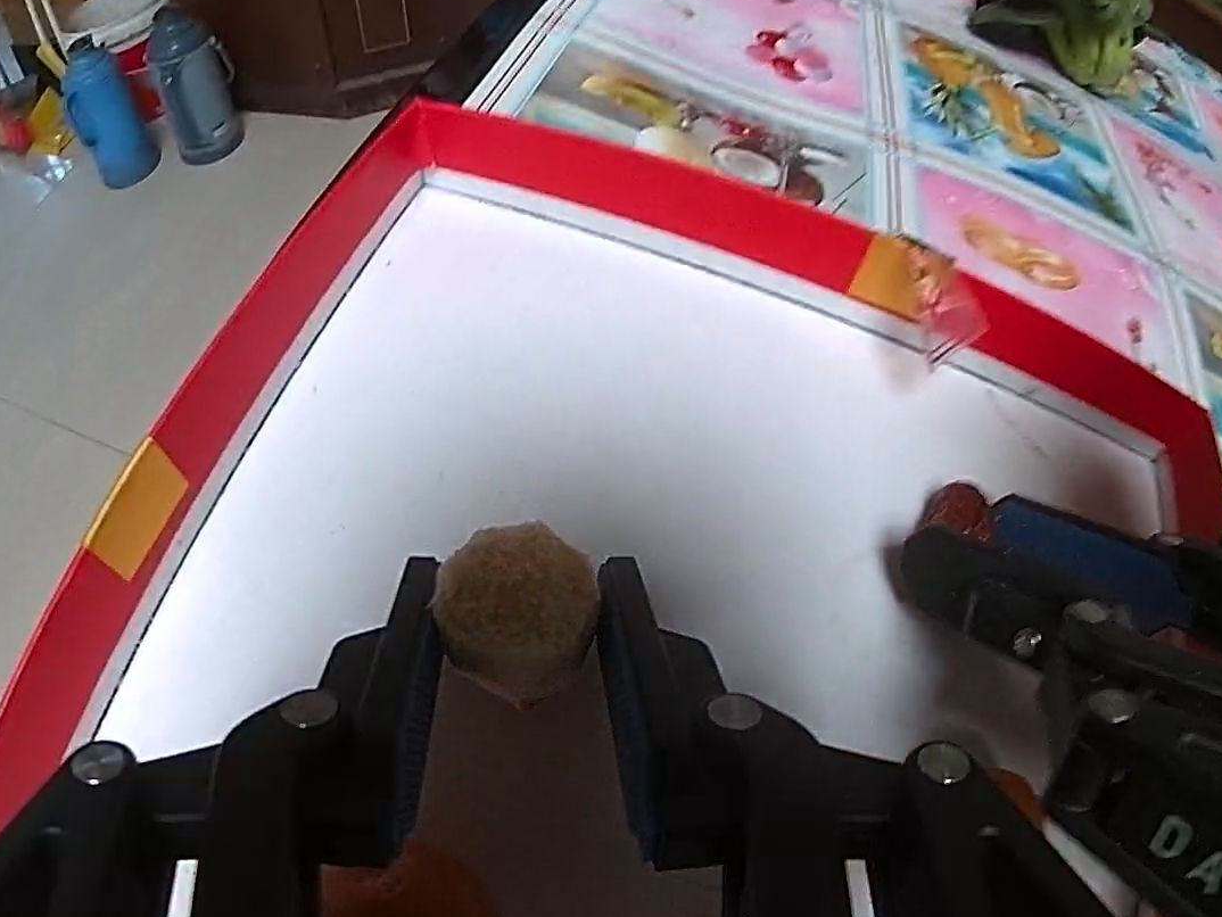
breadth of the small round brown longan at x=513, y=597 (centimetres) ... 2.6
